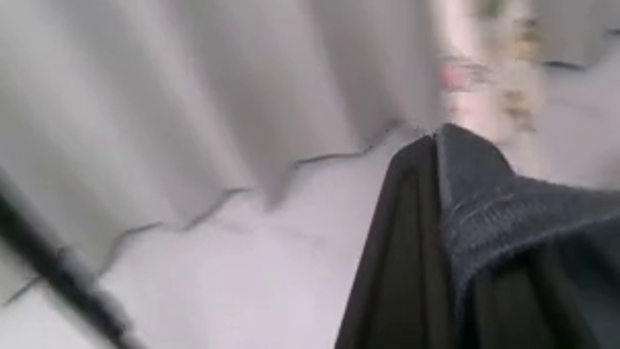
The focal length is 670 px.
Give the depth of the point at <173, 278> relative to the camera. Round it.
The camera sees the point at <173, 278> at a depth of 145 cm.
At what distance from the camera does the point at <608, 19> appear? Round it.
Measured from the camera, the point at <608, 19> is 152 cm away.
Work out how far the point at <167, 216> is from the camera's viewpoint. Round it.
Measured from the camera, the point at <167, 216> is 152 cm away.
How far off is the point at <292, 148> from whoever took this picture? Round it.
Relative to the camera, the point at <292, 148> sits at a depth of 153 cm.
Please estimate how far the point at <608, 19> lies from the point at <292, 148>. Round it.
The direct distance between the point at <608, 19> and the point at <292, 148> works out to 80 cm.
is the point at <571, 33> further away than 70 cm from cam
yes
How far is the point at <169, 109> from where the picture was taken? Round it.
The distance from the camera to the point at <169, 109> comes out to 137 cm.
